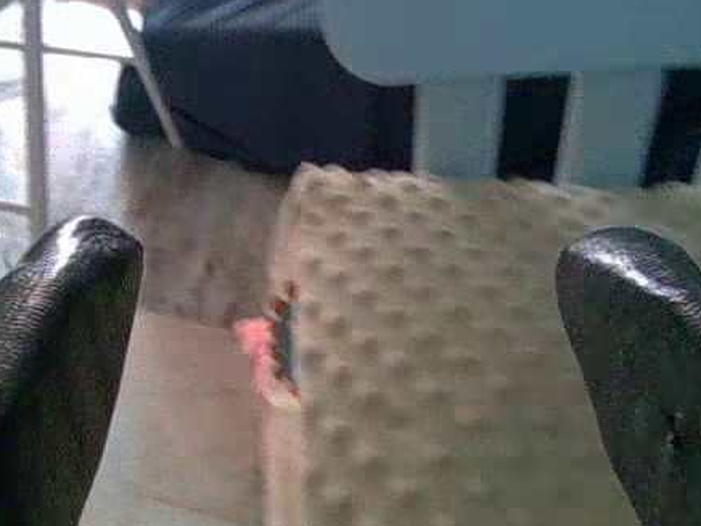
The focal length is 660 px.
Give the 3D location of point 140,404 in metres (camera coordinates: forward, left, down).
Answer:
(0.725, 0.233, 0.157)

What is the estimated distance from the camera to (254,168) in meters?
0.936

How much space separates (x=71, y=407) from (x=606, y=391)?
0.068m

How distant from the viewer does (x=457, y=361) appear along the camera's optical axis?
26.8cm

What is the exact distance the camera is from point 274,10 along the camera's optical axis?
828 mm

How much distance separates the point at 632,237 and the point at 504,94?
292mm

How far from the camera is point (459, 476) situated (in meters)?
0.240

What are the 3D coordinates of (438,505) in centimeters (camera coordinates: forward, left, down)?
(23.4, -3.0, 8.4)

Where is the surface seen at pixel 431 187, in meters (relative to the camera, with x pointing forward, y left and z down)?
(0.352, -0.043, -0.040)

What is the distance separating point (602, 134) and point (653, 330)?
321 mm

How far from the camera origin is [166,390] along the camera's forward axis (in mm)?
736

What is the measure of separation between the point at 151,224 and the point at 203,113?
0.168m

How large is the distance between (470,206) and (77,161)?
79.1 centimetres

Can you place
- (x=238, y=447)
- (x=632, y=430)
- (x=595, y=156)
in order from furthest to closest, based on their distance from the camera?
(x=238, y=447), (x=595, y=156), (x=632, y=430)

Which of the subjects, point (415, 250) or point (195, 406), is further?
point (195, 406)

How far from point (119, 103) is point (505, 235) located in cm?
75.8

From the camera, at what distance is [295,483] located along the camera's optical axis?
9.92 inches

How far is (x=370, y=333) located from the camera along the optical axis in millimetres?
281

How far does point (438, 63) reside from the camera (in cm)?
33.5

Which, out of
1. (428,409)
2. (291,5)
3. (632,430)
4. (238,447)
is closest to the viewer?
(632,430)

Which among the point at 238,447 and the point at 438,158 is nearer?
the point at 438,158

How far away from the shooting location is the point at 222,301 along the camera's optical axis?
0.804m

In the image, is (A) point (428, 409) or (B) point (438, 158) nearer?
(A) point (428, 409)
